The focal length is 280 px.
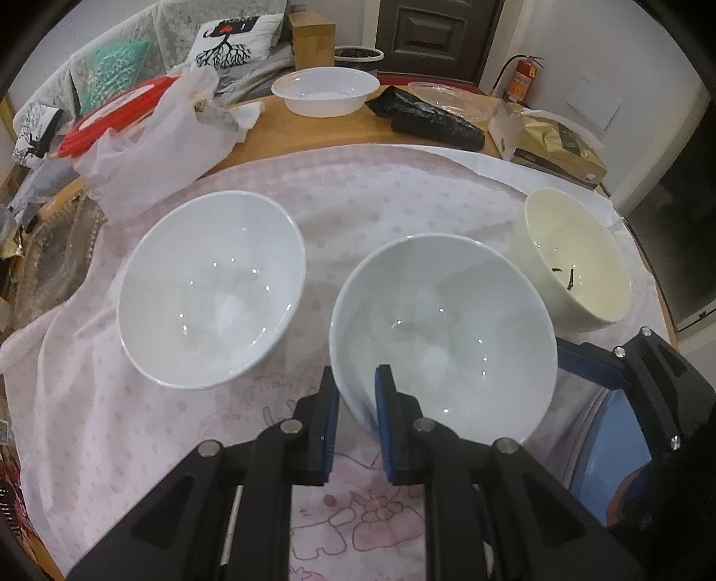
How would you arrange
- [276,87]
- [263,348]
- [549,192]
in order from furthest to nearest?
[276,87]
[549,192]
[263,348]

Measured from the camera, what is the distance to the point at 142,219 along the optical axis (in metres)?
0.206

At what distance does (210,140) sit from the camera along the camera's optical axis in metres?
0.191

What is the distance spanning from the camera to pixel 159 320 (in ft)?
0.460

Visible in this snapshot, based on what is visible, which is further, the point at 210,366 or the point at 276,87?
the point at 276,87

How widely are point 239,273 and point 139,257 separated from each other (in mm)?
78

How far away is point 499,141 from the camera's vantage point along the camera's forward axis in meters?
0.280

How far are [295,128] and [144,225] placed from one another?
0.205m

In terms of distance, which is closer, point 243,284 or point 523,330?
point 523,330

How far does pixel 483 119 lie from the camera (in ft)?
1.066

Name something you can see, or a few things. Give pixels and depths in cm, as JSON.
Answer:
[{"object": "white bowl", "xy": [210, 295], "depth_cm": 18.2}, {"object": "pale grey glazed bowl", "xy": [448, 326], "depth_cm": 16.8}]

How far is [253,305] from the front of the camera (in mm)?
183

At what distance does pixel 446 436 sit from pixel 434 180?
0.241m

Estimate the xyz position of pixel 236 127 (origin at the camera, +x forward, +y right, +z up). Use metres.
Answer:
(0.233, -0.132, 0.191)

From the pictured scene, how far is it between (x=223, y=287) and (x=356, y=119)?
10.37 inches

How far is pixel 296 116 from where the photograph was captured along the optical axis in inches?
11.42

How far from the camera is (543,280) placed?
13.9 cm

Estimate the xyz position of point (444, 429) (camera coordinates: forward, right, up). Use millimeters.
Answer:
(75, 27, -39)
